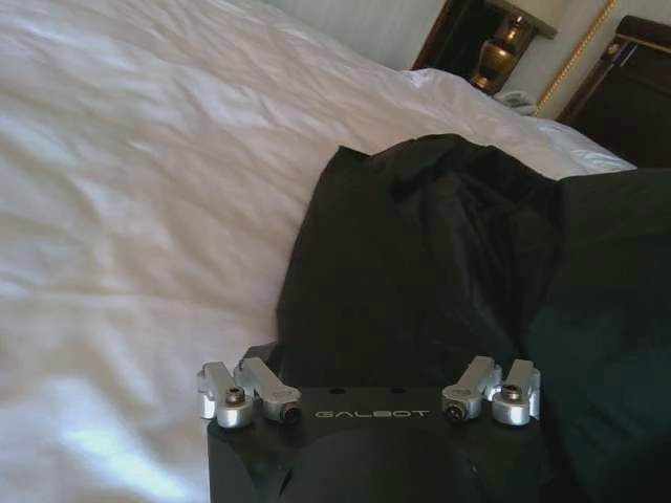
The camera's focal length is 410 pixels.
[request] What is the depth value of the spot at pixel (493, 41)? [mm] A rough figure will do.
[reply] Approximately 2360 mm.
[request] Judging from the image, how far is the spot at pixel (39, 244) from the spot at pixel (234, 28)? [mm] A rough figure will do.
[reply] Best guess: 837 mm.
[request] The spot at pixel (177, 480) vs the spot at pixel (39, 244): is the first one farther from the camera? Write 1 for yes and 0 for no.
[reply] 0
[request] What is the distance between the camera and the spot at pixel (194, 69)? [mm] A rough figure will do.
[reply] Maybe 520 mm.
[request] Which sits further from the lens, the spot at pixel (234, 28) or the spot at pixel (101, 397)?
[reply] The spot at pixel (234, 28) is further away.
